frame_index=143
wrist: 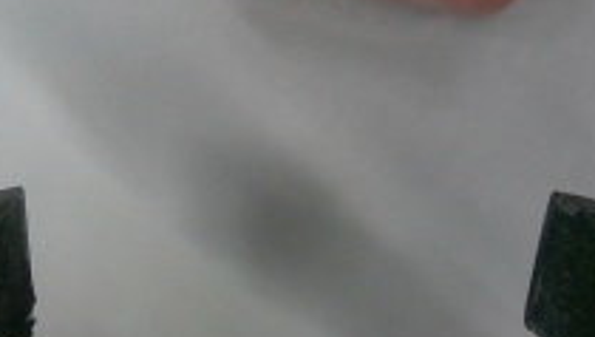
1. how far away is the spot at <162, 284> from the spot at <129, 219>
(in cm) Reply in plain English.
About 1.9 cm.
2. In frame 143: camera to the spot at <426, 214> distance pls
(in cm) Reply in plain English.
About 15.0 cm.
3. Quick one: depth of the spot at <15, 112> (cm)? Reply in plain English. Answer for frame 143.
About 13.5 cm from the camera.
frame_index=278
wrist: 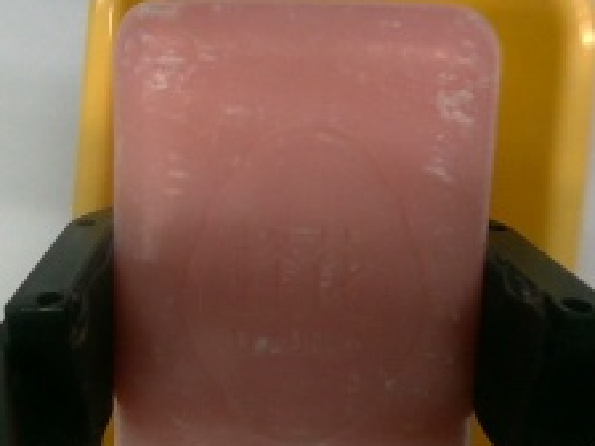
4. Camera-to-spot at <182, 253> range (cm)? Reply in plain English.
The spot at <182, 253> sits about 6.5 cm away.
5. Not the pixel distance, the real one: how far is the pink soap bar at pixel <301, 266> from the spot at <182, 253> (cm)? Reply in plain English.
About 1.4 cm, straight-line.
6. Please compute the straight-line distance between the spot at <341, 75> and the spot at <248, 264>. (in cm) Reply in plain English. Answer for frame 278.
Looks like 2.3 cm.
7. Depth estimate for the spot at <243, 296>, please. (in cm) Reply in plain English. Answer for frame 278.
I'd estimate 6.7 cm.
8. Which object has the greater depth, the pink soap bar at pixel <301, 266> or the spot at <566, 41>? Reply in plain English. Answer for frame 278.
The spot at <566, 41> is the farther one.
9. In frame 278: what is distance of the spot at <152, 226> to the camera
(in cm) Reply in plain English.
It's roughly 6.5 cm from the lens.
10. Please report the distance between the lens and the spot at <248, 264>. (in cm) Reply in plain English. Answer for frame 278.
Looks like 6.6 cm.
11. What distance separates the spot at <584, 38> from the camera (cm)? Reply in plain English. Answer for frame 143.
14.5 cm or so.
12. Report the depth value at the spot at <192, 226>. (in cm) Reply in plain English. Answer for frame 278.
Looks like 6.5 cm.
